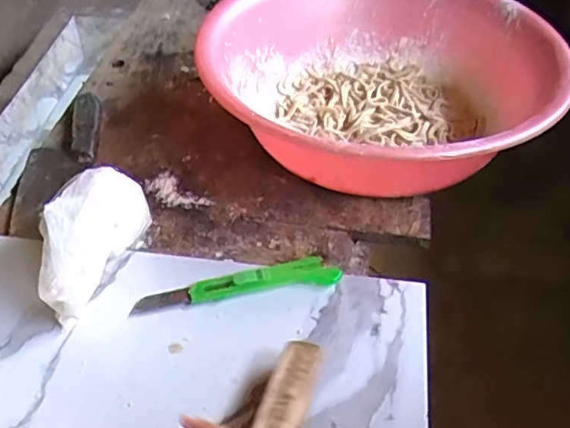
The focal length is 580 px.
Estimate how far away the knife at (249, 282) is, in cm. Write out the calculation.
Opposite edges: (137, 301), (342, 270)
Physical size parallel to the image plane ≈ 19.7 cm
Size in pixels = √((342 − 137)² + (301 − 270)²) = 207 px
Distance = focal length × physical size / size in pixels = 580 × 19.7 / 207 = 55.2 cm
